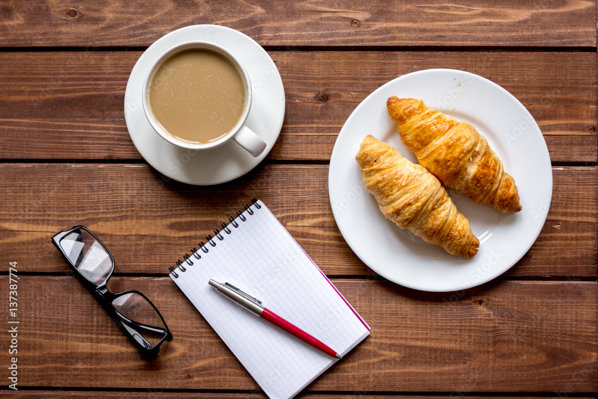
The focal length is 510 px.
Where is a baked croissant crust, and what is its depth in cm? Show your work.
Location: (454, 154)
Edges: (388, 99), (520, 209)
Apparent size = √((520 − 388)² + (209 − 99)²) = 172 px
True size ≈ 14.3 cm
Depth = focal length × true size ÷ apparent size = 510 × 14.3 ÷ 172 = 42.4 cm
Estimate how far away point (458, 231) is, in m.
0.424
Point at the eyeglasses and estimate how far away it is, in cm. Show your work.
Location: (114, 304)
Edges: (65, 232), (158, 350)
Apparent size = √((158 − 65)² + (350 − 232)²) = 150 px
True size ≈ 13.7 cm
Depth = focal length × true size ÷ apparent size = 510 × 13.7 ÷ 150 = 46.6 cm
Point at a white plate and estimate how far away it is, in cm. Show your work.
Location: (482, 218)
Edges: (364, 261), (522, 105)
Apparent size = √((522 − 364)² + (261 − 105)²) = 222 px
True size ≈ 19.5 cm
Depth = focal length × true size ÷ apparent size = 510 × 19.5 ÷ 222 = 44.8 cm
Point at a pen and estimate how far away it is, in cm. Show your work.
Location: (269, 316)
Edges: (210, 280), (341, 358)
Apparent size = √((341 − 210)² + (358 − 280)²) = 152 px
True size ≈ 13.6 cm
Depth = focal length × true size ÷ apparent size = 510 × 13.6 ÷ 152 = 45.6 cm
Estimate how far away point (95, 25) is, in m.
0.468
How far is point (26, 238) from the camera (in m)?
0.470
